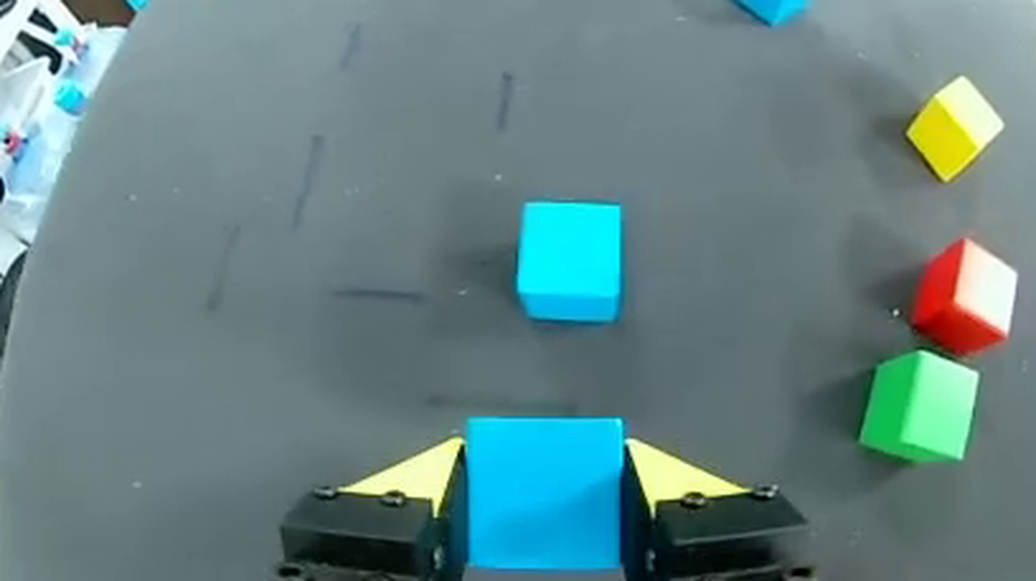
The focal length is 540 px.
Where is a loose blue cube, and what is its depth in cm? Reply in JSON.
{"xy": [570, 262], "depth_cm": 15.9}
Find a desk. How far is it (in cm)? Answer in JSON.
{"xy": [293, 158], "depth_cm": 22.0}
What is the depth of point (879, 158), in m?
0.20
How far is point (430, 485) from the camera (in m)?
0.08
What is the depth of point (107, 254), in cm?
21.0
